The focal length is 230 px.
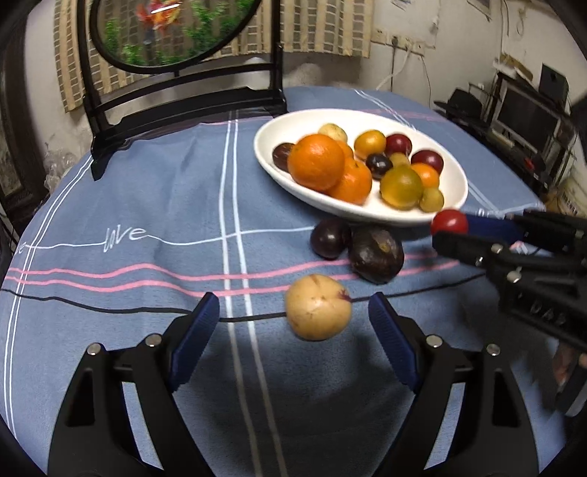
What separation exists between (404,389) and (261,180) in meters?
0.22

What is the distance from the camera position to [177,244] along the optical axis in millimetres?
176

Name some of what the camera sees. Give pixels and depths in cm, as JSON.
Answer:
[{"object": "pale yellow fruit", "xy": [316, 306], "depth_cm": 12.0}, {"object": "blue tablecloth", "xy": [144, 205], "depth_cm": 20.5}]

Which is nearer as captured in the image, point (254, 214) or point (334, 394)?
point (334, 394)

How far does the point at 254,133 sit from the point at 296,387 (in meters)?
0.33

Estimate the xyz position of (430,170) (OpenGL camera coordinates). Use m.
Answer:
(0.140, 0.068, -0.196)

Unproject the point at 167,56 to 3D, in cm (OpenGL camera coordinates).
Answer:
(-20.2, 29.0, -23.5)

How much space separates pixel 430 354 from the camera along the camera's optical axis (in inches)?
2.55

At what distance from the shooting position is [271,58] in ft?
0.98

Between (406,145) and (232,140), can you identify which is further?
(232,140)

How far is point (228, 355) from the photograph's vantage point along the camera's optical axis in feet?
0.40

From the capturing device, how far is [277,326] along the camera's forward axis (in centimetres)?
13.7

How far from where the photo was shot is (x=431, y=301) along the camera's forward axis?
145 mm

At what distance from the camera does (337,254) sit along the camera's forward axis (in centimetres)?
16.1

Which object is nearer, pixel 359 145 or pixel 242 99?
pixel 359 145

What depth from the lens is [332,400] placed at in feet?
0.34

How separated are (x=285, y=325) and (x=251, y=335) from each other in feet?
0.07

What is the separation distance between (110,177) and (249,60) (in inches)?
32.37
